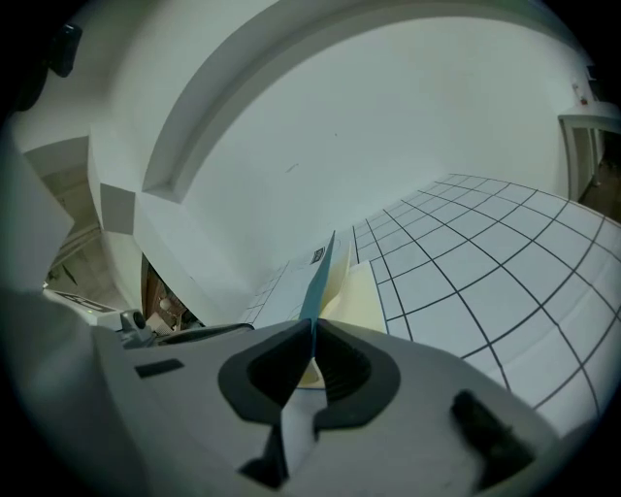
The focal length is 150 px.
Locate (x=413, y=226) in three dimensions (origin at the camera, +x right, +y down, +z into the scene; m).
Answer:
(0.217, -0.043, 0.276)

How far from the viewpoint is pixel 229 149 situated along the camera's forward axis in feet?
1.499

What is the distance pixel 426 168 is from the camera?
1.220 feet

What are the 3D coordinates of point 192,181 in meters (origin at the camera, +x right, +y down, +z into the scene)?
(-0.560, -0.309, 0.541)

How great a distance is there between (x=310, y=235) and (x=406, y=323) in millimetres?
452

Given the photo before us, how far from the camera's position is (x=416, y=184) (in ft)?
1.322

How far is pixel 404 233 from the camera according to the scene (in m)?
0.280

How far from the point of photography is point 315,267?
416 millimetres

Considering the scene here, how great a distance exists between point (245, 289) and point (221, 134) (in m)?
0.741

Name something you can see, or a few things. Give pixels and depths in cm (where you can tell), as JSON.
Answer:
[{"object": "teal cover", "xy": [320, 273]}, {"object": "cream pages", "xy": [364, 296], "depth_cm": 20.9}]

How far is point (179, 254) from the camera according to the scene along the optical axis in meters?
0.531

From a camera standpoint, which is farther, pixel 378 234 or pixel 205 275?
pixel 205 275

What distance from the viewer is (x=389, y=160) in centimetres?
39.1

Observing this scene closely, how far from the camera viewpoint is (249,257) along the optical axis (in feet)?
2.190

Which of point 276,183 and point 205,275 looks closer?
point 276,183

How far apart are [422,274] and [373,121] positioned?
455 millimetres

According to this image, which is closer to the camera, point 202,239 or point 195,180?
point 195,180

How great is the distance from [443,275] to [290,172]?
494mm
